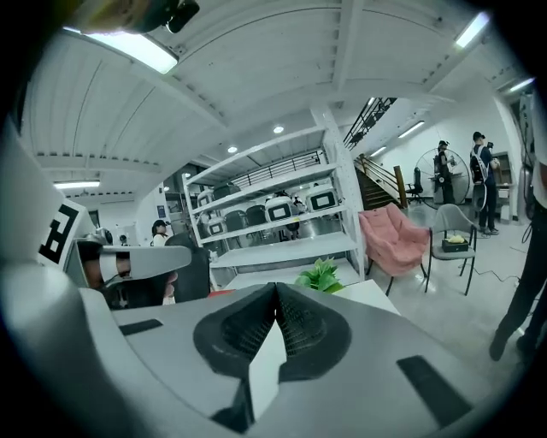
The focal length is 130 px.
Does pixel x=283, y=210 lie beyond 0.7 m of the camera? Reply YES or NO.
YES

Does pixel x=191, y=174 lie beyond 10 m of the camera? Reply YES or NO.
NO

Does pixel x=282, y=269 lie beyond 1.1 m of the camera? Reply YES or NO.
YES

